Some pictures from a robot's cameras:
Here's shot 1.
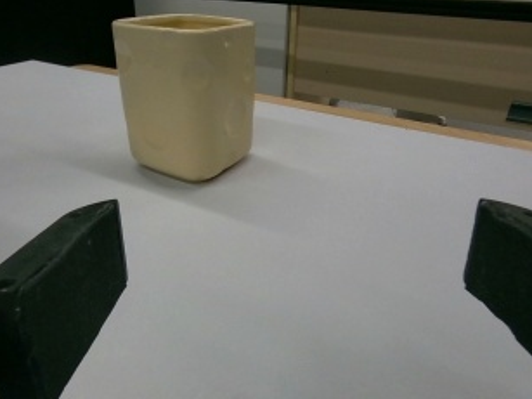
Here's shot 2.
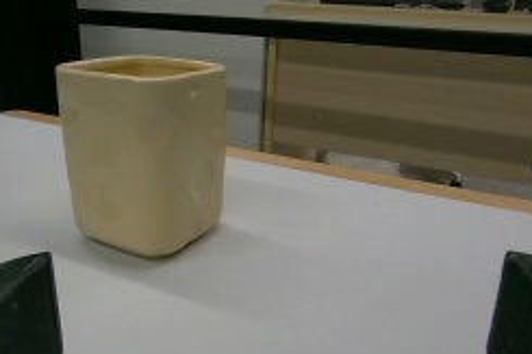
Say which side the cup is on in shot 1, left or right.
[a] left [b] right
a
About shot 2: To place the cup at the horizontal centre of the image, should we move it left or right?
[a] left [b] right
b
